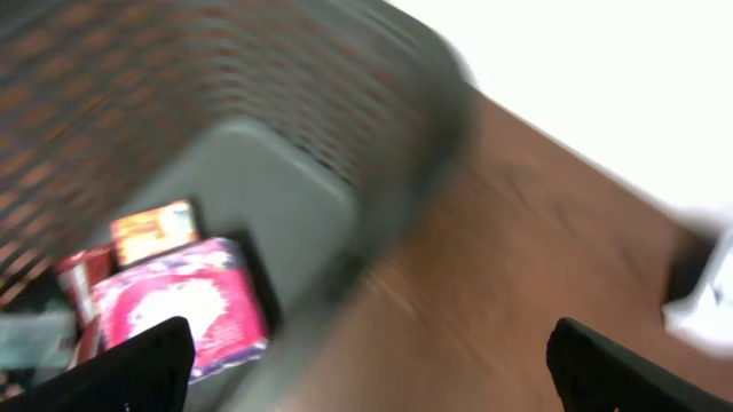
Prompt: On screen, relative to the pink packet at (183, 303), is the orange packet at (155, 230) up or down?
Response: Up

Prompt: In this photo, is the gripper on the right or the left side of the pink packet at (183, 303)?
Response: Right

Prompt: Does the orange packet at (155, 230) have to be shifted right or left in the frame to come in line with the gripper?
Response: Right

